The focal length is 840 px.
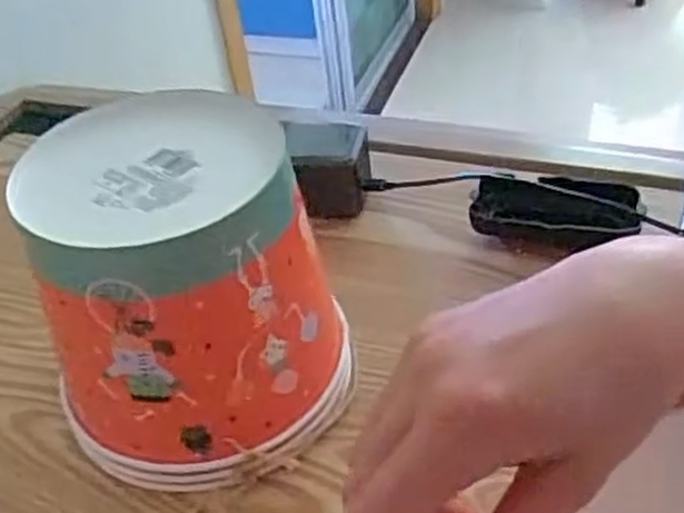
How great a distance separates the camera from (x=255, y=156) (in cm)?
40.2

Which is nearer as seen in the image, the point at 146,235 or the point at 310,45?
the point at 146,235

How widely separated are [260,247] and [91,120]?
0.130 metres

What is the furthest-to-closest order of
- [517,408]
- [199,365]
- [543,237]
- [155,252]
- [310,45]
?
[310,45]
[543,237]
[199,365]
[155,252]
[517,408]

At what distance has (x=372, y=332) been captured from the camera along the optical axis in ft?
1.694

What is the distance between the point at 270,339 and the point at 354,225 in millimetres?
201

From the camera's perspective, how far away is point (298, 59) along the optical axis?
2455 mm

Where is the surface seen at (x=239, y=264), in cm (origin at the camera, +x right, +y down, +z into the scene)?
(-4.6, 0.4, 37.8)

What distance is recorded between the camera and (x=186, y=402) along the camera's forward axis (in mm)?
403

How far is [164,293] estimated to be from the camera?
0.371 m

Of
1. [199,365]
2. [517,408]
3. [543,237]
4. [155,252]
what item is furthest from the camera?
[543,237]

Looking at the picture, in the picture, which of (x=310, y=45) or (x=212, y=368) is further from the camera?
(x=310, y=45)

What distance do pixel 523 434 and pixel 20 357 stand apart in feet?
1.293

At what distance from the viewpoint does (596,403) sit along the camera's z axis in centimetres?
22.3

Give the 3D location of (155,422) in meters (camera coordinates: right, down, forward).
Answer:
(-0.091, 0.081, 0.411)

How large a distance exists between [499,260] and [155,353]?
255mm

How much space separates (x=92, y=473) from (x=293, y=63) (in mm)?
2117

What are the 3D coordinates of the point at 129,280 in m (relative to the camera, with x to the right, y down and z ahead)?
(-0.091, 0.011, 0.364)

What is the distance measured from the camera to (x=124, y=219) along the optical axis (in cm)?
38.0

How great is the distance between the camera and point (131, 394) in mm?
403

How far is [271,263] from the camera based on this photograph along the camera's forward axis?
0.395 m

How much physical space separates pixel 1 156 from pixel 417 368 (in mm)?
576

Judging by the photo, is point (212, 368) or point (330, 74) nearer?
point (212, 368)
